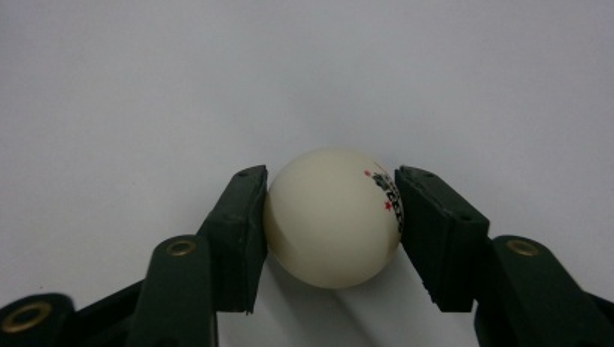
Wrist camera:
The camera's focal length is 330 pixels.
Can you estimate how far the spot at pixel x=481, y=48 is from the spot at pixel x=485, y=194?
A. 7 cm B. 2 cm C. 4 cm D. 1 cm
A.
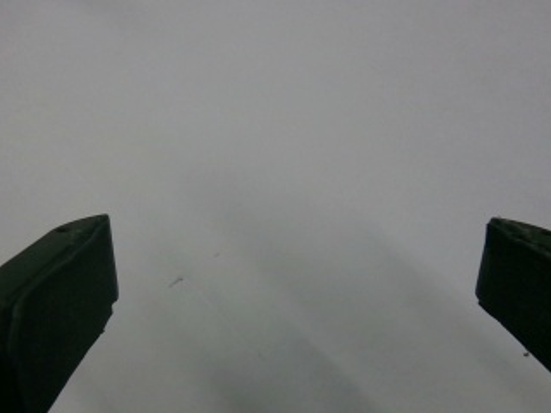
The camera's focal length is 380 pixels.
Can you estimate how far the spot at pixel x=314, y=100 is from the spot at pixel x=338, y=54?
A. 5 cm B. 18 cm C. 9 cm D. 2 cm
A.
